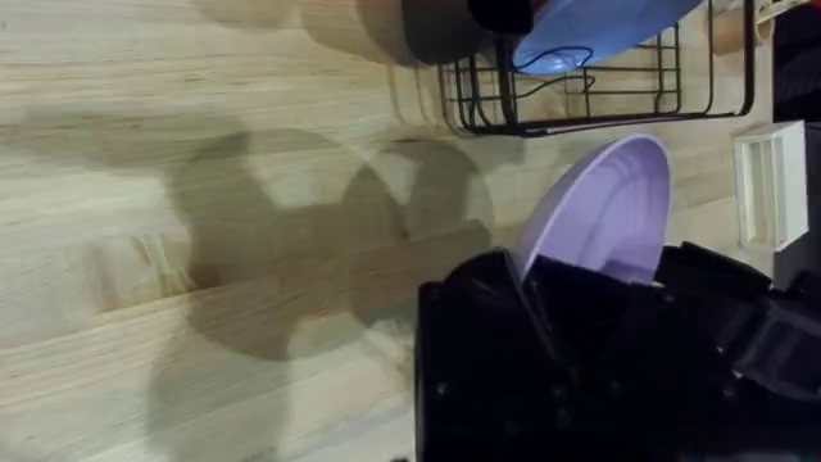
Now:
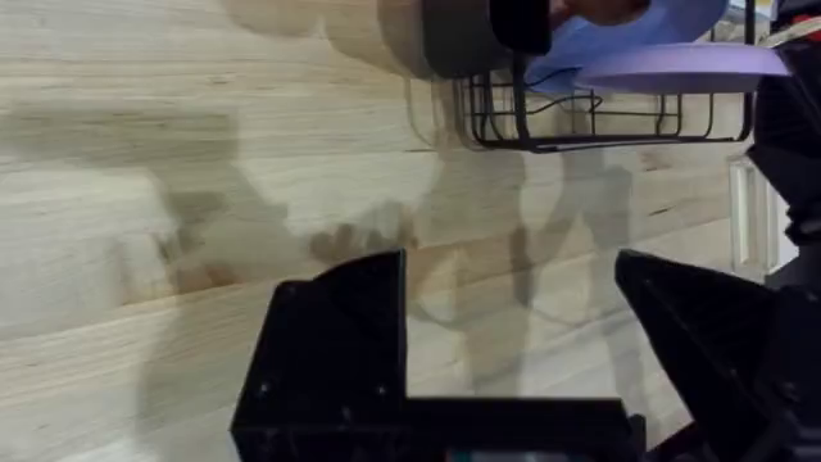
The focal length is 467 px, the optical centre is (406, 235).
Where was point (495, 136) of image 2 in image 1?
[483, 122]
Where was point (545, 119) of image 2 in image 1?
[537, 103]
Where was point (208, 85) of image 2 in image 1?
[181, 83]
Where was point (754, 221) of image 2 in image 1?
[760, 197]
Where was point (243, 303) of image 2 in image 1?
[229, 304]
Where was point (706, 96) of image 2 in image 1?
[705, 70]
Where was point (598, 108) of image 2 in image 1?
[592, 88]
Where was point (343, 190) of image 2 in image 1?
[328, 185]
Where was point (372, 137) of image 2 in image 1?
[356, 129]
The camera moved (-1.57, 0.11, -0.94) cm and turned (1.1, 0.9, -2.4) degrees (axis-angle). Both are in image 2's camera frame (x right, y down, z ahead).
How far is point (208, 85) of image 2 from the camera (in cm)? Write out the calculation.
Match in image 1: (181, 83)
Lens distortion: small
Corrected for the turn = (181, 83) rotated by (-1.1, -0.9, 2.4) degrees = (180, 82)
Parallax in x = 180 - 208 = -28 px
Pixels from centre = 180 - 406 = -226 px
Depth = (focal length * move right - pixels from centre * move ahead) / parallax = (467 * (-1.57) - (-226) * (-0.94)) / (-28) = (-733.19 - 212.44) / (-28) = -945.63 / (-28) = 33.8 cm
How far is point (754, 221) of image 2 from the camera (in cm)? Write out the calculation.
Match in image 1: (760, 197)
Lens distortion: small
Corrected for the turn = (760, 197) rotated by (-1.1, -0.9, 2.4) degrees = (749, 221)
Parallax in x = 749 - 754 = -5 px, too small to triangulate
Depth ~ 79.4 cm
